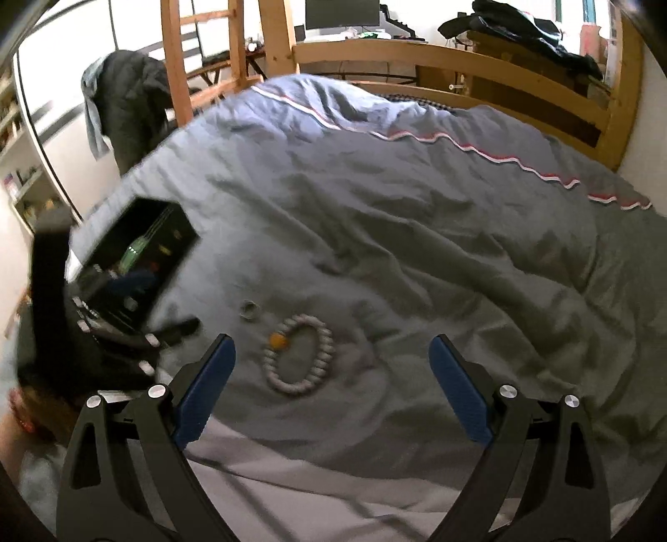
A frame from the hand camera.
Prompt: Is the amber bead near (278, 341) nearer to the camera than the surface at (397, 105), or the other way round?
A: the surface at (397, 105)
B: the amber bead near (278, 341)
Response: B

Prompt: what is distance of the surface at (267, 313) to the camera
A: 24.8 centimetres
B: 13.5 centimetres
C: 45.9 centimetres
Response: A

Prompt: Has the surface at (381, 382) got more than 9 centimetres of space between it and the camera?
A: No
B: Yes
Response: B

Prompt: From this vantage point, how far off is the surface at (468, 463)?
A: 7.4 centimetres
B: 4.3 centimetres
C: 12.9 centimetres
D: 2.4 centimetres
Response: C

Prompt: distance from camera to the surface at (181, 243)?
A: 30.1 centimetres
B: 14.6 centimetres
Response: A

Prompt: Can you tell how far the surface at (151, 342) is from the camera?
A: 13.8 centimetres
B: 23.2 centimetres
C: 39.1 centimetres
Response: A

